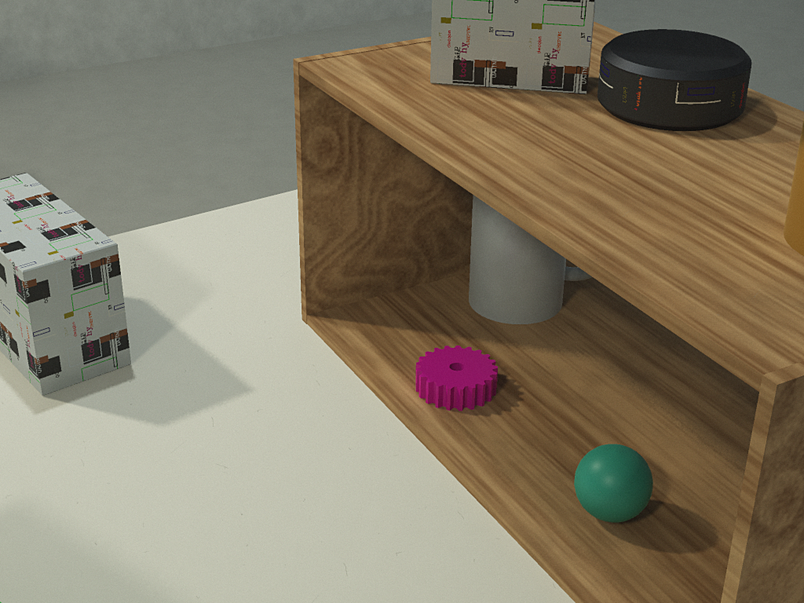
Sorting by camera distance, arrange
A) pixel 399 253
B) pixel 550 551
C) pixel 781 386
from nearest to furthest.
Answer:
pixel 781 386 < pixel 550 551 < pixel 399 253

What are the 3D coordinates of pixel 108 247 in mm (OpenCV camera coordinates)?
(-187, -34, 784)

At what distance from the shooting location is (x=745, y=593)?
51.9 centimetres

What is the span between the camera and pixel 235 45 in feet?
14.010

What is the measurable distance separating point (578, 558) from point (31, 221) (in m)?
0.419

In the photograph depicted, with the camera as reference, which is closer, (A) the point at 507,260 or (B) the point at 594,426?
(B) the point at 594,426

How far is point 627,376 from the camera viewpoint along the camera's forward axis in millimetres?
812

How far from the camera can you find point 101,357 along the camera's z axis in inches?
32.05

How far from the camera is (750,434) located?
75.6cm

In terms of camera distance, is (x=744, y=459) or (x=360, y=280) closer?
(x=744, y=459)

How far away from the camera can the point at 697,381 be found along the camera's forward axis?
808 mm

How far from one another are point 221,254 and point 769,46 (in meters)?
3.738

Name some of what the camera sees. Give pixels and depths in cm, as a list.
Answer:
- gear (456, 378): 77.8 cm
- box (57, 290): 77.3 cm

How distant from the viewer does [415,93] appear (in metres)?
0.740

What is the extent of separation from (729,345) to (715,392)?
31.7cm

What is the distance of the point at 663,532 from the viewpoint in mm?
675

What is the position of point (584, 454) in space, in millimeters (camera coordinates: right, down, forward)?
(109, 91, 737)

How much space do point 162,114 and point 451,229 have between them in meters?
2.921
